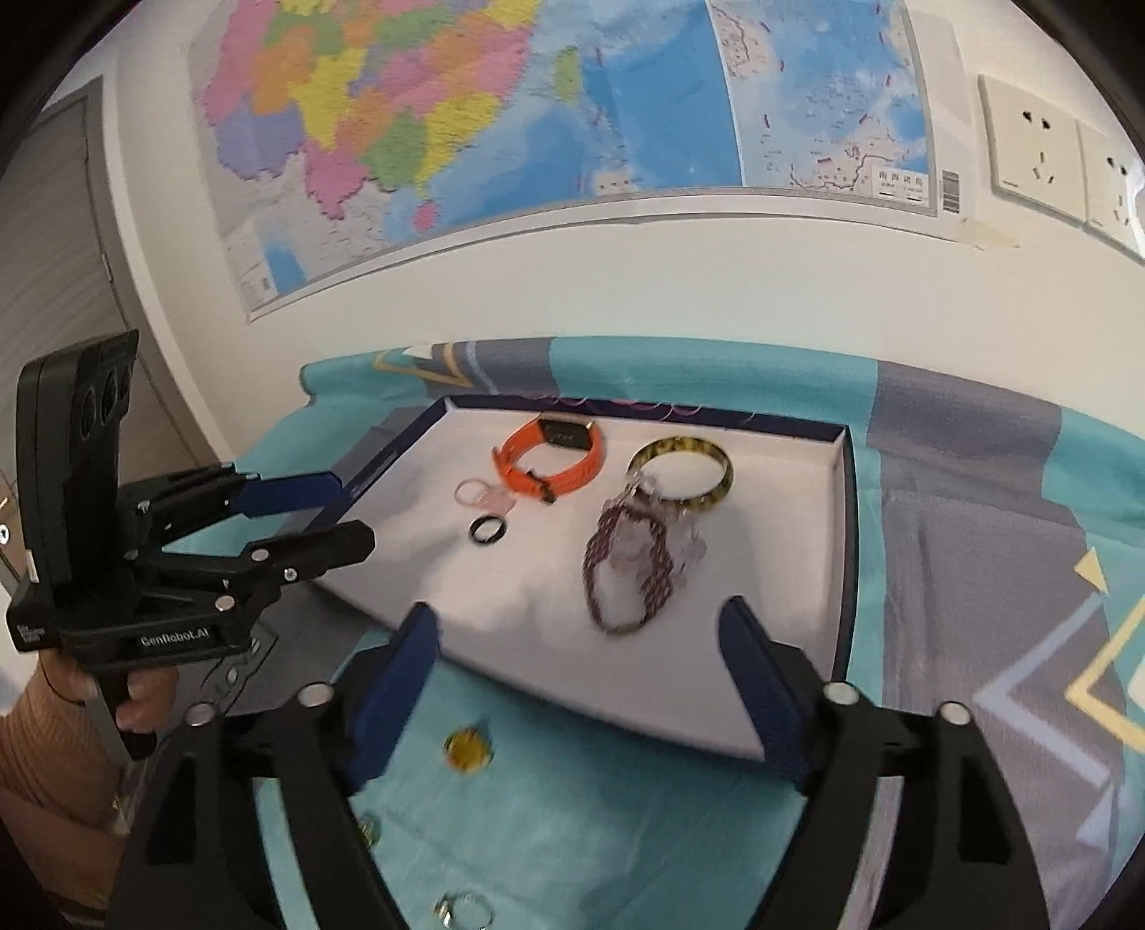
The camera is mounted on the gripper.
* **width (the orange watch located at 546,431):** 0.07 m.
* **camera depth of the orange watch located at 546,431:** 0.29 m.
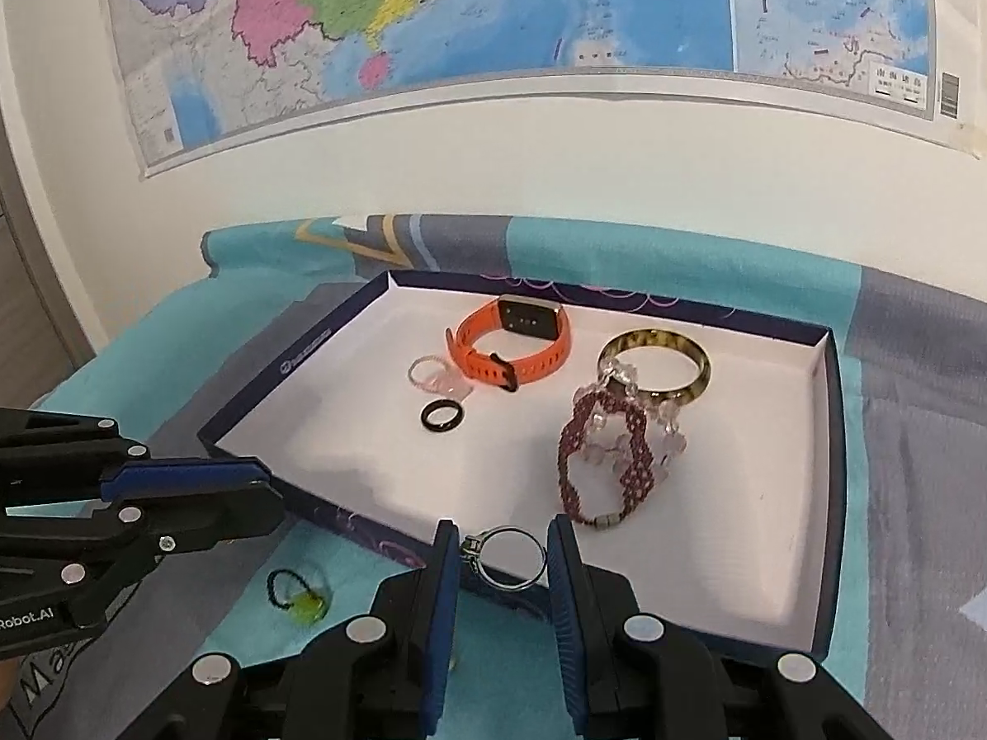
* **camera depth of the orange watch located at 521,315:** 0.30 m.
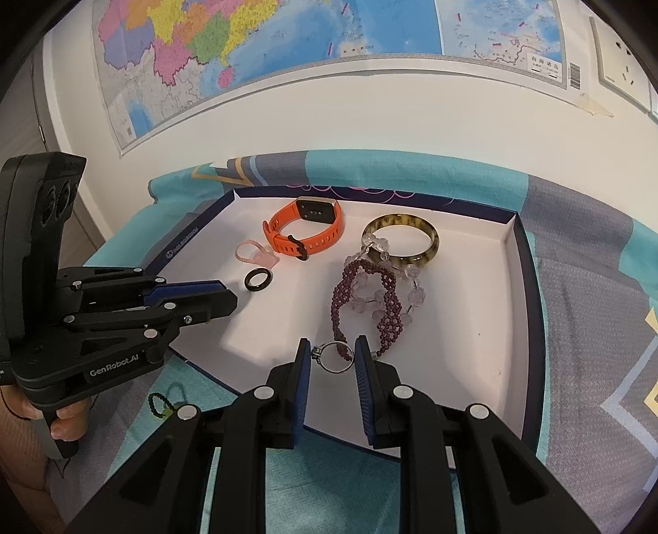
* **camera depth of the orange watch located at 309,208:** 0.22 m.
